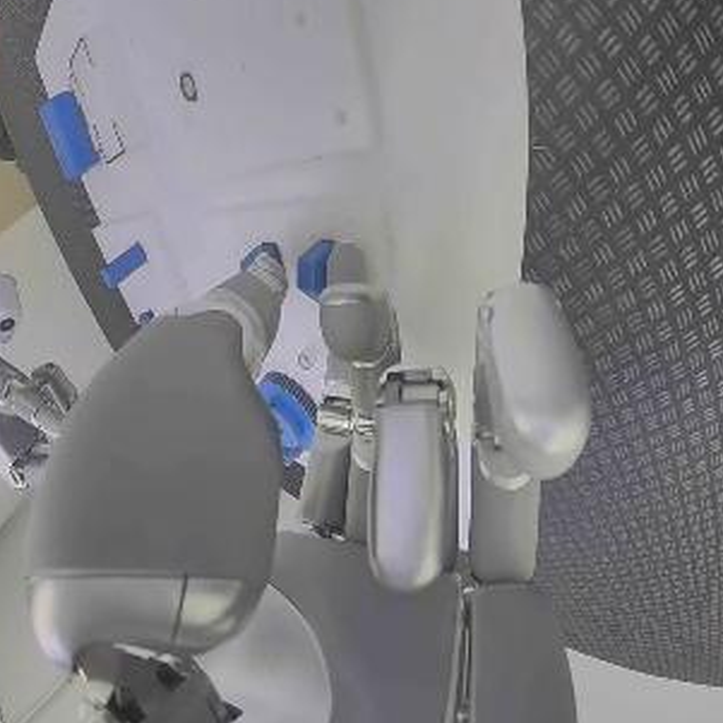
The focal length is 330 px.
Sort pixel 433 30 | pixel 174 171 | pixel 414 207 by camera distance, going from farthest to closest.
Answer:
pixel 174 171 > pixel 414 207 > pixel 433 30

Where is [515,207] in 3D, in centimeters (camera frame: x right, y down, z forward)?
(5.3, -4.0, 10.2)

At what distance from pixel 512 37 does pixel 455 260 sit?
0.065 meters

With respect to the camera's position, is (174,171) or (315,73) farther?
(174,171)

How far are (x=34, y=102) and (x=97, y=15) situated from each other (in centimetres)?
26.1

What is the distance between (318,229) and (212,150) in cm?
6.6

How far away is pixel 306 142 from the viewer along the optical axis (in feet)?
0.381

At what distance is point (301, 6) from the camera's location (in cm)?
8.6

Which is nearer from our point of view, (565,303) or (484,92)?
(484,92)

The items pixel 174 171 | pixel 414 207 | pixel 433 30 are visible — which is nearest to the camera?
pixel 433 30

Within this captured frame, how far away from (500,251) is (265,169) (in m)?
0.102

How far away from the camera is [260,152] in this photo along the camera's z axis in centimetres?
12.7

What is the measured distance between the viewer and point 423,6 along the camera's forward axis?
0.077 m

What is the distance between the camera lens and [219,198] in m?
0.155

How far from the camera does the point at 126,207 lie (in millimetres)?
211

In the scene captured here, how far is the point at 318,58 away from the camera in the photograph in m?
0.095

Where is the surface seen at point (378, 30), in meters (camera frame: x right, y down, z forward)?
(0.010, -0.085, 0.086)

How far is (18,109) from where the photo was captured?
0.804 ft

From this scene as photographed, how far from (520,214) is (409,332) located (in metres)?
0.064

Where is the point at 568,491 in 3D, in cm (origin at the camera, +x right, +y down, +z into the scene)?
(11.3, 5.5, 15.8)

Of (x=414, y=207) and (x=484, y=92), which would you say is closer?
(x=484, y=92)

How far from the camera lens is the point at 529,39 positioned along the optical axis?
0.075m
